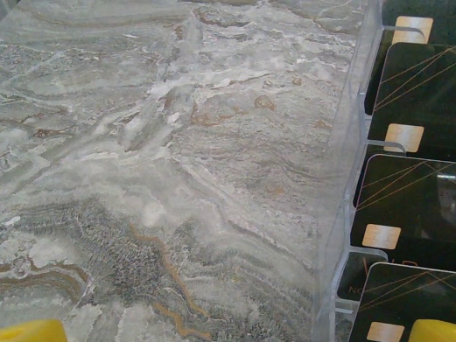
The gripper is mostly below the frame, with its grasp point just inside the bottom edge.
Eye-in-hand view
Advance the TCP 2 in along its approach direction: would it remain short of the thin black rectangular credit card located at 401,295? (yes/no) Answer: no
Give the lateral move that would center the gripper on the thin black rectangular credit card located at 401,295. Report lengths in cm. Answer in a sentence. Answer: To be in line with the thin black rectangular credit card located at 401,295, the fingertips should slide 5.3 cm right.
